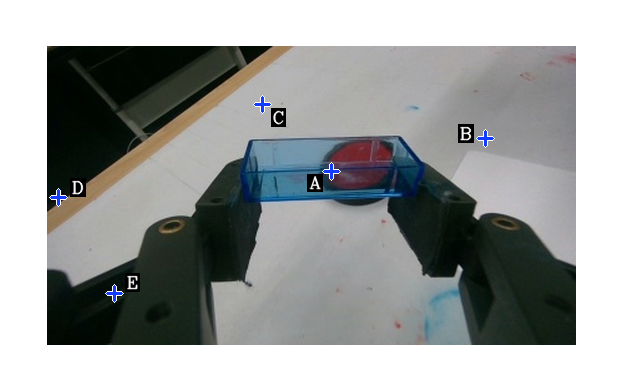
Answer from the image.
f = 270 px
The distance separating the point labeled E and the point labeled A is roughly 0.060 meters.
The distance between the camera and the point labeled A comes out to 0.070 meters.
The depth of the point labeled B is 0.223 meters.
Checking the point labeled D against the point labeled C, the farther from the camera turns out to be the point labeled D.
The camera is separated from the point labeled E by 0.064 meters.
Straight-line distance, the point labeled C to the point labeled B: 0.266 meters.
